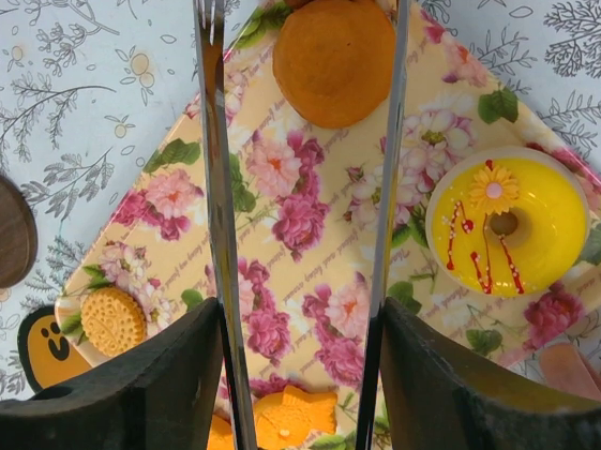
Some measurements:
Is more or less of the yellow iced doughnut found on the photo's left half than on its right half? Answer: Less.
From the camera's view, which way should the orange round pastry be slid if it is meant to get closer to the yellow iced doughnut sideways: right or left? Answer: Right.
